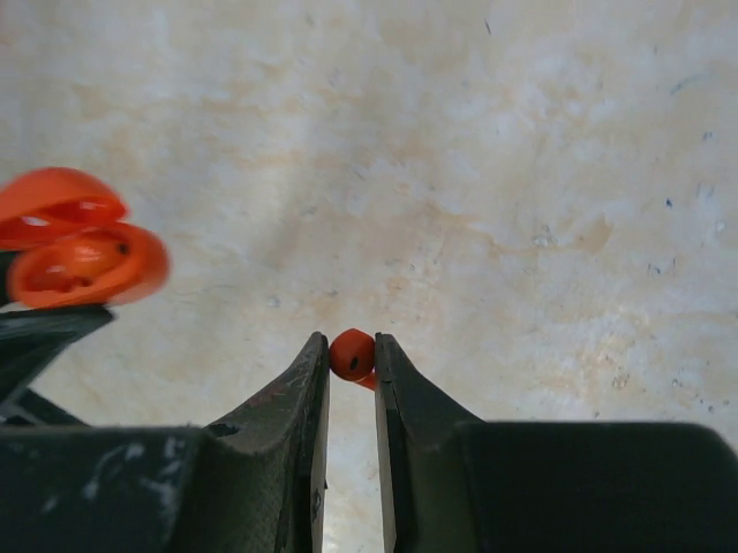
**Question:** In terms of distance to the camera, which is greater: the spot at [93, 66] or the spot at [611, 142]?
**Answer:** the spot at [93, 66]

**Question:** Which one is less deep in the scene, the spot at [238, 326] or the spot at [202, 476]?
**Answer:** the spot at [202, 476]

**Question:** So how far is the spot at [700, 226] from the spot at [611, 142]?
**Answer:** around 6.1 centimeters

**Question:** What's the distance to the spot at [700, 226] from the camera position?
**Answer:** around 22.4 centimeters

**Question:** checking depth order, the spot at [77, 51] or the spot at [527, 308] nearer the camera?
**Answer:** the spot at [527, 308]

**Question:** What is the distance between the spot at [527, 308] and the spot at [202, 476], measured point to point?
**Answer:** around 24.2 centimeters

**Question:** I need the actual distance from the spot at [238, 326] to the spot at [93, 66], not the on-screen one.
**Answer:** around 21.5 centimeters

